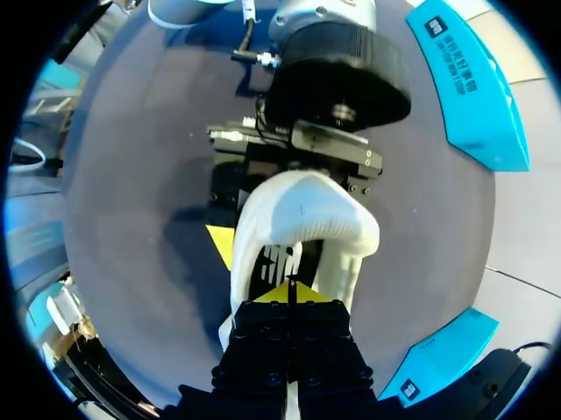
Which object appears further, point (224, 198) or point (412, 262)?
point (412, 262)

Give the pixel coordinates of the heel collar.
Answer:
(302, 220)

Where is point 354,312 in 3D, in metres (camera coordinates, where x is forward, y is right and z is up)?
(0.207, 0.080, -0.127)

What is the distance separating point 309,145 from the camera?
0.369 feet

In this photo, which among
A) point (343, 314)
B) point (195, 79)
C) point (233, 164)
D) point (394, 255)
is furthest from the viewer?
point (394, 255)

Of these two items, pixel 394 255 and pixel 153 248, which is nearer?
pixel 153 248

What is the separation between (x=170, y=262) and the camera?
15.8cm

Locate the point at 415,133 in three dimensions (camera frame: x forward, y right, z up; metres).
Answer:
(0.196, 0.170, 0.113)

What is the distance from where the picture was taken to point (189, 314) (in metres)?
0.168

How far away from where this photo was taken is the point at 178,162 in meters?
0.150

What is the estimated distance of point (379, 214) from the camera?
196mm

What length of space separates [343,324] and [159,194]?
0.619 ft

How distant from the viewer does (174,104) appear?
0.459ft

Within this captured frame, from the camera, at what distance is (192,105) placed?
0.145 m

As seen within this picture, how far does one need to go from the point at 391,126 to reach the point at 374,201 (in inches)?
3.96

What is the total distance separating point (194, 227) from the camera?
160mm

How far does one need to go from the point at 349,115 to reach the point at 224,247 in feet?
0.365

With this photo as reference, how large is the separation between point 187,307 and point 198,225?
10.1 cm
